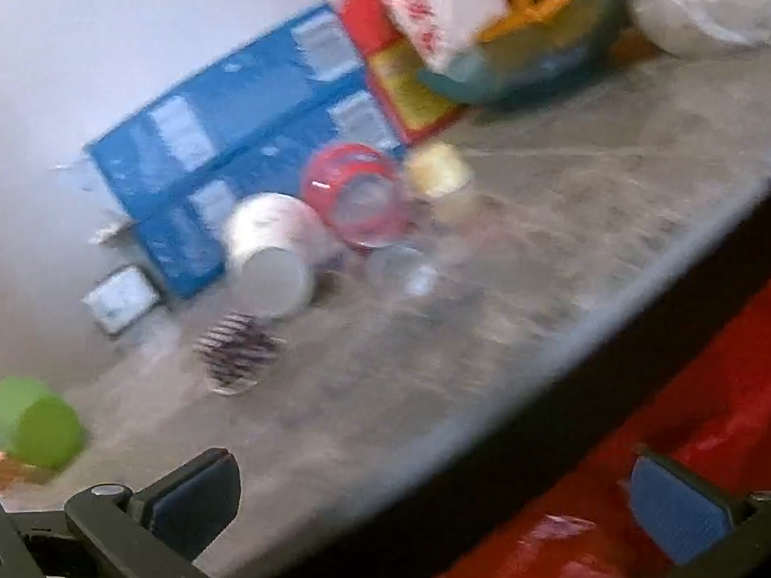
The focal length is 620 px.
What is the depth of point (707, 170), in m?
0.27
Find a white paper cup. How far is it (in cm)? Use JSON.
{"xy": [275, 232], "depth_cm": 39.2}
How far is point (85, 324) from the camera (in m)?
0.82
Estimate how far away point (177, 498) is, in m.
0.10
